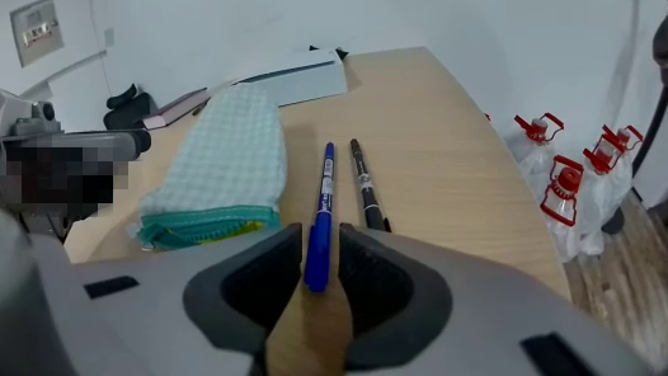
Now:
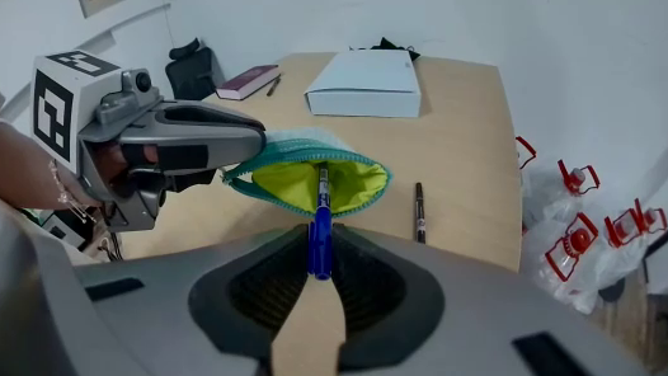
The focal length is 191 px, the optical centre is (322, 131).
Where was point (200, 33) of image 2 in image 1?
[136, 79]
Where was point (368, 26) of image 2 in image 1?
[295, 37]
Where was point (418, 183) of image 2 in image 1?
[353, 140]
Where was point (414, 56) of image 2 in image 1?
[343, 54]
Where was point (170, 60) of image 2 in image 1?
[108, 109]
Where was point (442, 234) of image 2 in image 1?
[402, 187]
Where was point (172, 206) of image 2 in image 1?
[77, 235]
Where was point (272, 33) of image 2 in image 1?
[205, 64]
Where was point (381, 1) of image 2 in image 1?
[303, 11]
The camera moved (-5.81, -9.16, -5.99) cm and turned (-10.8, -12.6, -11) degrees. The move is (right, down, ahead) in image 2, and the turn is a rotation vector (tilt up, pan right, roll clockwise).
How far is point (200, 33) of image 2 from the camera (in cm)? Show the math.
In image 1: (136, 79)
Lens distortion: too large to triangulate
Depth by eye ≈ 156.5 cm
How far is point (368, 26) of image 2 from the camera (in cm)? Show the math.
In image 1: (295, 37)
Lens distortion: too large to triangulate
Depth by eye ≈ 72.3 cm
